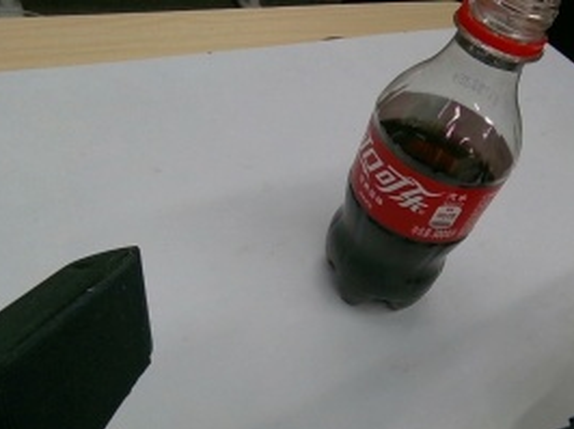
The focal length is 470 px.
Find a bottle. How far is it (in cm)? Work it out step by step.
Location: (439, 147)
Endpoints: (369, 119), (508, 173)
Size in pixels = √((508 − 369)² + (173 − 119)²) = 149 px
True size ≈ 5.7 cm
Distance from the camera = focal length × true size / size in pixels = 470 × 5.7 / 149 = 18.0 cm
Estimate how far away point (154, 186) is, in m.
0.260
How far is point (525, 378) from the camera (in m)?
0.248
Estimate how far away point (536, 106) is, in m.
0.432
